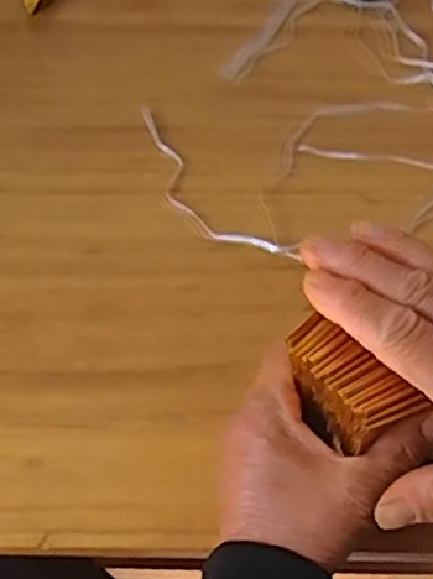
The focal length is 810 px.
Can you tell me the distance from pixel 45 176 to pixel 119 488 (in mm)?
201

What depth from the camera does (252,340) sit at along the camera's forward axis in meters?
0.441

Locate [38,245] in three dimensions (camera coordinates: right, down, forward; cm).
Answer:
(-10.2, -2.4, 47.7)

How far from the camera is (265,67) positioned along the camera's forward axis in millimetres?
545

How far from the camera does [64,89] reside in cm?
53.1

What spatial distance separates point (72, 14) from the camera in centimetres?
56.9

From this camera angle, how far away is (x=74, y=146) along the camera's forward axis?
0.511m

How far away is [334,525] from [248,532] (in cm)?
3.6

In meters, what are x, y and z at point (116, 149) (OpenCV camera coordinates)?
(-0.060, -0.082, 0.509)

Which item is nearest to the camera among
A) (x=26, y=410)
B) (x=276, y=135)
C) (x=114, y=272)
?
(x=26, y=410)

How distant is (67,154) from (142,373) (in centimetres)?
15.2

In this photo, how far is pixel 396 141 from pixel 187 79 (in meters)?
0.137

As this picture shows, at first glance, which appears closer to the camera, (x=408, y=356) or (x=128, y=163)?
(x=408, y=356)

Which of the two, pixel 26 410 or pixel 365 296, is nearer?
pixel 365 296

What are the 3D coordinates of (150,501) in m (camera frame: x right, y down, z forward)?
(-0.033, 0.106, 0.395)

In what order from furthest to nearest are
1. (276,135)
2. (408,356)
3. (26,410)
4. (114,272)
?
(276,135) → (114,272) → (26,410) → (408,356)

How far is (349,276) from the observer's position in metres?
0.318

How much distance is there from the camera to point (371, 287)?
31.4 cm

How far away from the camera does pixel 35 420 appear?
1.379 feet

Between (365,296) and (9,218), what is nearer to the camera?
(365,296)

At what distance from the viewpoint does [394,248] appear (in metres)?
0.329

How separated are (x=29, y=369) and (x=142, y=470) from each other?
8.5cm

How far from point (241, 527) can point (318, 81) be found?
31.9 cm
